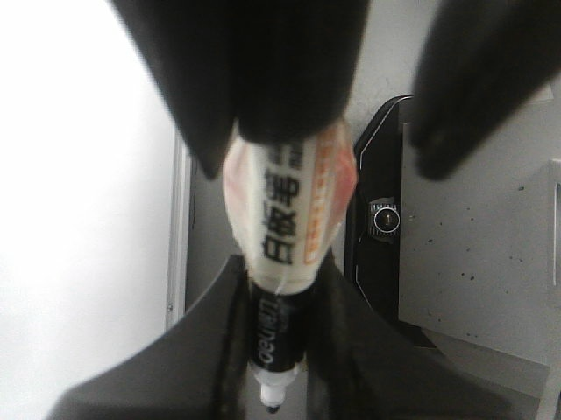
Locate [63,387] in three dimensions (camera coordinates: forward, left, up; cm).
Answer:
(28.9, 14.5, -13.1)

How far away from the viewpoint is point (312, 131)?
7.3 centimetres

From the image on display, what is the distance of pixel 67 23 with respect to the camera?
290 mm

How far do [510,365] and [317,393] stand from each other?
1.833ft

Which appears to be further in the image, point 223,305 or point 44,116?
point 44,116

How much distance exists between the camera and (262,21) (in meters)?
0.061

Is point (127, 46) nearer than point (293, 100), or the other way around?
point (293, 100)

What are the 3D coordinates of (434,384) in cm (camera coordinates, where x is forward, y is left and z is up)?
(6.5, -2.3, -2.9)

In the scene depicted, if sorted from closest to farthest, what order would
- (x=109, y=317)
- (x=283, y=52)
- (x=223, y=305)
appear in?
(x=283, y=52) → (x=223, y=305) → (x=109, y=317)

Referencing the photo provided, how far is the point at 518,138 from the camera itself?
0.516 meters

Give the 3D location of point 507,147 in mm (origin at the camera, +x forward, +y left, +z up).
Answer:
(534, -278, 53)

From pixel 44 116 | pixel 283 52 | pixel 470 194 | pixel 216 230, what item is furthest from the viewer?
pixel 216 230

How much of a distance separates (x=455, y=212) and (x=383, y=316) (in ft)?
1.078

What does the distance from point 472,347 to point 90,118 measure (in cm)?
56.6

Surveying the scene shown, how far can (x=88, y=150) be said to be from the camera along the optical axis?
11.93 inches

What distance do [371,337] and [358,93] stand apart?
997mm

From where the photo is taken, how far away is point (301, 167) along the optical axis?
0.077 metres

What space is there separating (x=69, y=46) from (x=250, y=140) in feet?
0.885

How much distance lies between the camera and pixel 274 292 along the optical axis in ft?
0.317

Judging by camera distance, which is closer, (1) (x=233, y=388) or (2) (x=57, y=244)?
(1) (x=233, y=388)

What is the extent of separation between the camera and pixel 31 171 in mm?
273

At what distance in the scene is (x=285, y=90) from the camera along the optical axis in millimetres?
67

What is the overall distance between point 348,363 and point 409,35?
1.070 metres
